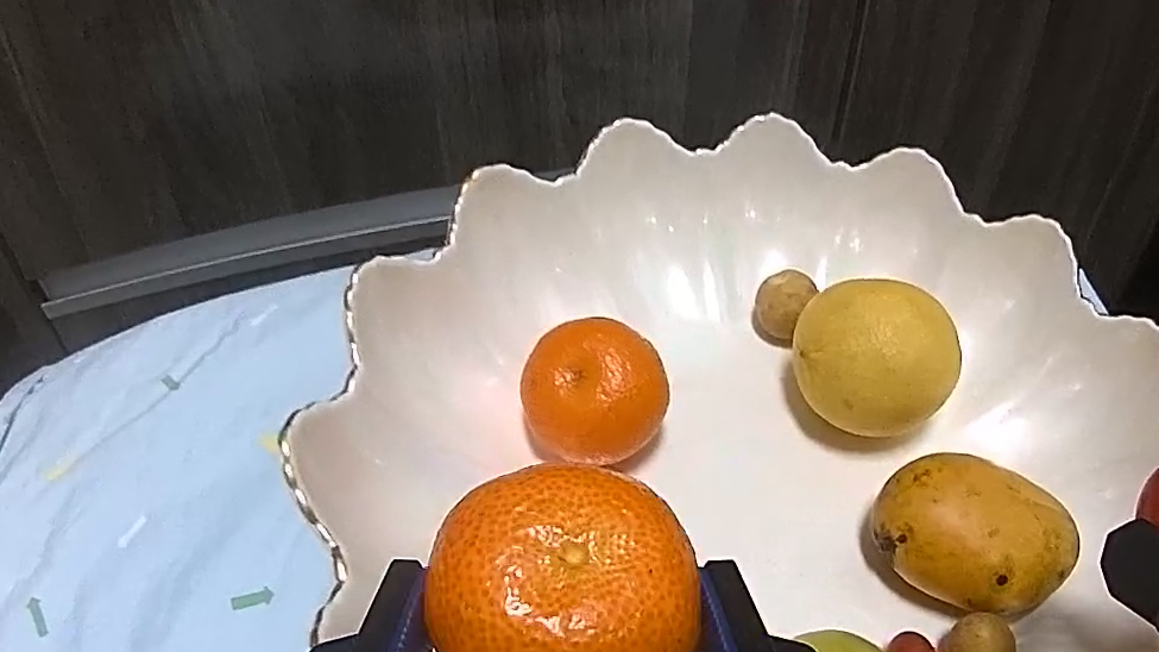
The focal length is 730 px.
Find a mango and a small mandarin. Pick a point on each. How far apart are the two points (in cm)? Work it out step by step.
Mango: pixel (975, 528), depth ≈ 18.5 cm
Small mandarin: pixel (594, 387), depth ≈ 22.1 cm
Gap in the image plane ≈ 11.7 cm
Depth gap = 22.1 − 18.5 = 3.6 cm
Straight-line distance = √(gap in the image plane² + depth gap²) = √(11.7² + 3.6²) = 12.2 cm
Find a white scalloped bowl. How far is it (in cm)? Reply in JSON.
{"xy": [688, 226], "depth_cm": 27.9}
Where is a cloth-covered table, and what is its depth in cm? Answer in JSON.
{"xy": [93, 513], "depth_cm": 23.6}
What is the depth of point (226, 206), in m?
0.42
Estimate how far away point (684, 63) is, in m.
0.42
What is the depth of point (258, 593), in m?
0.22
